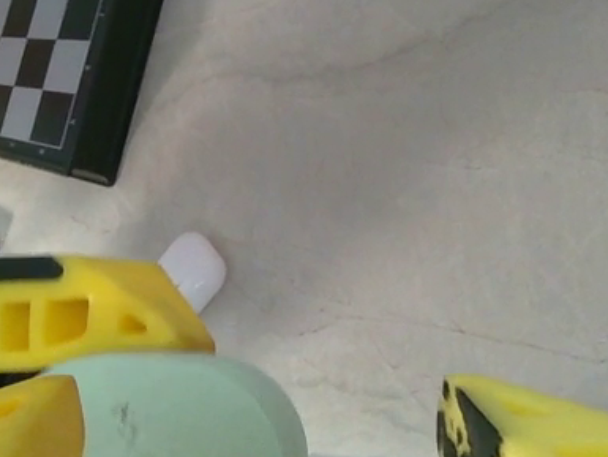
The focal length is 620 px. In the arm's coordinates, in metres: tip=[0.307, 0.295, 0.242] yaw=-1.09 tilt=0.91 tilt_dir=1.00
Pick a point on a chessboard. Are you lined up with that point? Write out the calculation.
Chessboard: at (60, 48)
Spot straight below the gripper: (538, 374)
Gap right in the picture ~ -0.293 m
Gap up in the picture ~ 0.233 m
Picture right, in the arm's axes = (cos(yaw), sin(yaw)) = (cos(-1.09), sin(-1.09)) = (0.462, -0.887)
Picture up, in the arm's axes = (-sin(yaw), cos(yaw)) = (0.887, 0.462)
Move = gap right * picture right + gap up * picture up = -0.293 * (0.462, -0.887) + 0.233 * (0.887, 0.462) = (0.071, 0.368) m
New position = tip + move = (0.307, 0.295) + (0.071, 0.368) = (0.378, 0.663) m
Distance to move = sqrt(0.071**2 + 0.368**2) = 0.375 m
Lined up (within 0.02 m)? 0.375 >= 0.02, so no
